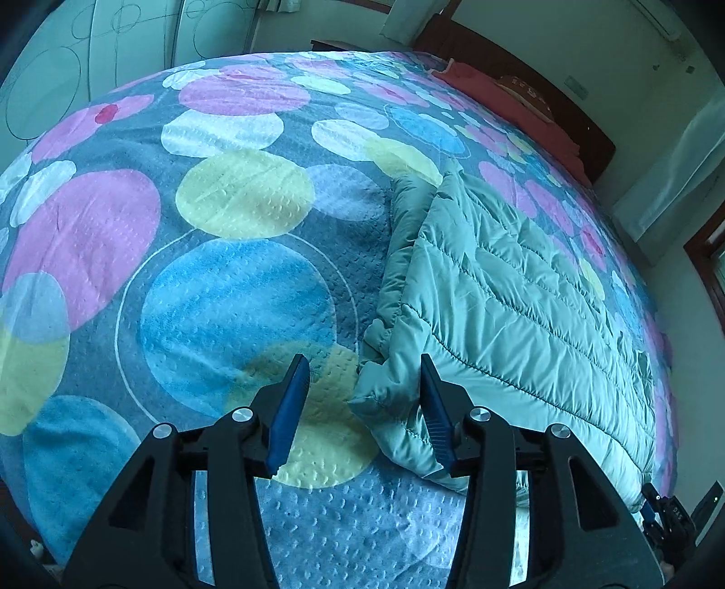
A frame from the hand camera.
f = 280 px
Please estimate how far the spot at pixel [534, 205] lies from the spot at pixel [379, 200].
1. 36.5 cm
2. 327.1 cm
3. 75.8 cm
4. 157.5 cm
1

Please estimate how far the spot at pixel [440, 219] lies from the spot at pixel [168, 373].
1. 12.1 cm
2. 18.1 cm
2

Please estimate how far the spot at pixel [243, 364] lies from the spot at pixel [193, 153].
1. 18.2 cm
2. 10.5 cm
1

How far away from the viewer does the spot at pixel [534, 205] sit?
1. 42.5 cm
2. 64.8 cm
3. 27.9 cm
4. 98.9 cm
1

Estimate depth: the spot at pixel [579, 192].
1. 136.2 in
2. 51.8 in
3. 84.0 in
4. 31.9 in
4

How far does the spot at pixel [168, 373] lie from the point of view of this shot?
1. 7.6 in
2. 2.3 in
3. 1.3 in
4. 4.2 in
4

